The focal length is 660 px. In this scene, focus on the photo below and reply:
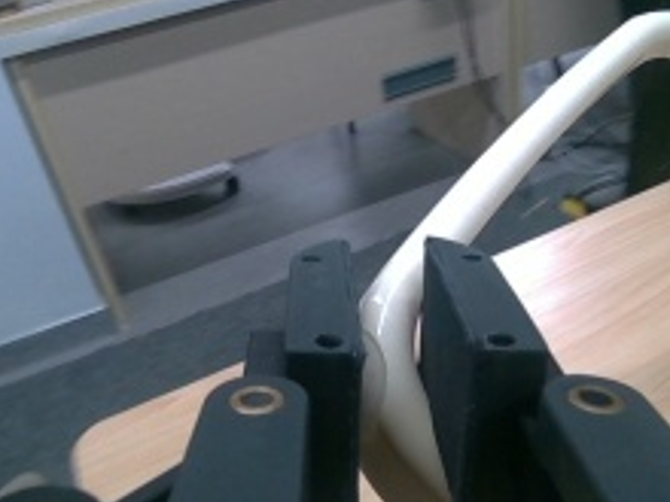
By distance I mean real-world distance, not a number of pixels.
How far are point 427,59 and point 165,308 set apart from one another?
881mm

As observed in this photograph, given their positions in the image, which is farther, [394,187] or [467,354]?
[394,187]

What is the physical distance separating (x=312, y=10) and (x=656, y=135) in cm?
83.9

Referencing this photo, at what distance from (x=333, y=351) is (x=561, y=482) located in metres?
0.028

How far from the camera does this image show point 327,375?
7.7 cm

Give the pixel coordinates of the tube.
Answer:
(583, 83)

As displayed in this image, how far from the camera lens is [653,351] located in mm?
456

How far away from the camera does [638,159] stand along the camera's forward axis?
1596mm

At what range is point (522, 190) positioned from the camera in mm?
1827

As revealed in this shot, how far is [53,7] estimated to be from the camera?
1.243 meters

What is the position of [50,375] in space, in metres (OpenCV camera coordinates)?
(-0.636, 0.279, 1.453)

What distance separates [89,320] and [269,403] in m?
1.556

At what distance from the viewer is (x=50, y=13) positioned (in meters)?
1.228

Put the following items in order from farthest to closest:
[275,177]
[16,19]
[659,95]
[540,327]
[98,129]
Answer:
1. [275,177]
2. [659,95]
3. [98,129]
4. [16,19]
5. [540,327]

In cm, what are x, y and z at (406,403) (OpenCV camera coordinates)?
(1.1, 2.3, 9.8)

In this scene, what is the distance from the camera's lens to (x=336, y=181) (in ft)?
6.722

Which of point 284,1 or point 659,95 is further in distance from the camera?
point 659,95

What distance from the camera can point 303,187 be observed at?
2043 mm
